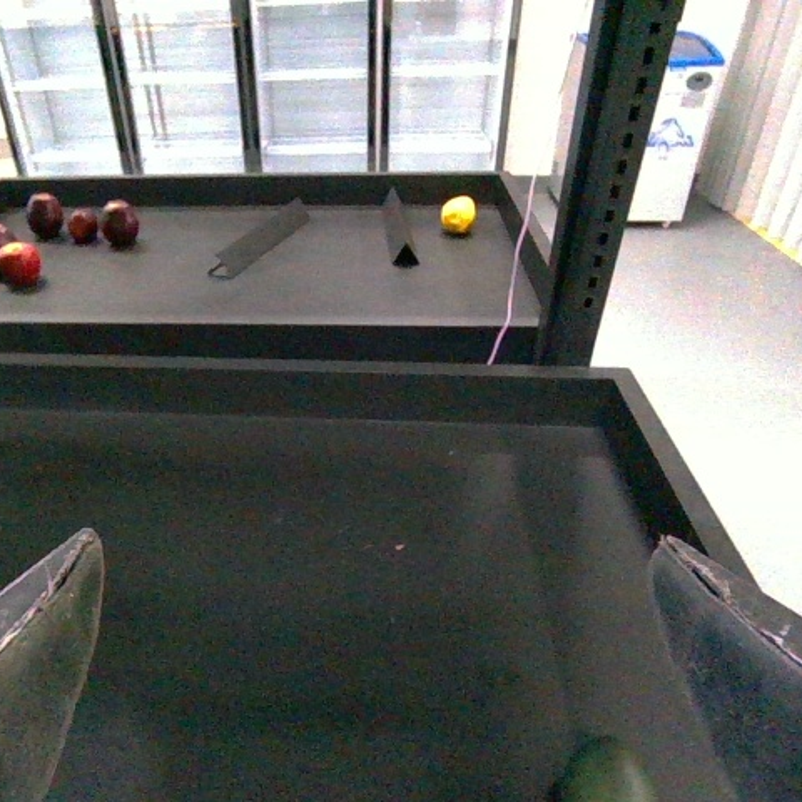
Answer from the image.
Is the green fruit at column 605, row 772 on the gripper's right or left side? Right
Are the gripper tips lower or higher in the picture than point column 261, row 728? Higher
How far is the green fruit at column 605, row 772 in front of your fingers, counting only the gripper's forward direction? Around 17.2 centimeters
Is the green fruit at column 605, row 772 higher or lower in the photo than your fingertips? Lower
